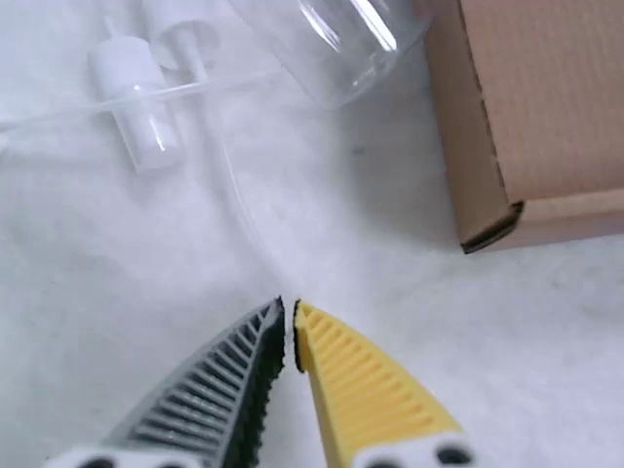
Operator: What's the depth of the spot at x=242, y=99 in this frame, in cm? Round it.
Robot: 17 centimeters
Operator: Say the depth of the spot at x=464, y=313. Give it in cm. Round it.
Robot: 16 centimeters
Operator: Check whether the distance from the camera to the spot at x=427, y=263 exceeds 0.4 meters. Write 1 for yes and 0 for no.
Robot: 0
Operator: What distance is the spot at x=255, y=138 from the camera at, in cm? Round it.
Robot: 17 centimeters
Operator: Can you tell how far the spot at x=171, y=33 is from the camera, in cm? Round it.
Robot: 17 centimeters
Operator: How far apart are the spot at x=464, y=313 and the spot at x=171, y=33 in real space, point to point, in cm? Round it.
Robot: 15 centimeters
